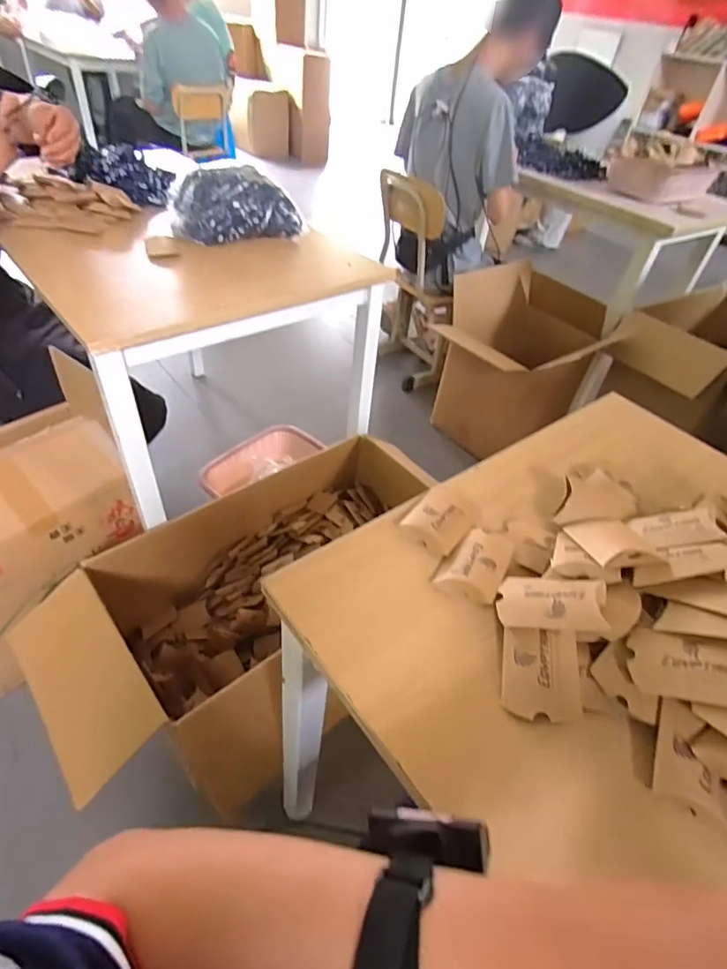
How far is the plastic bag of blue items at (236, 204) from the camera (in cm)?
101.0
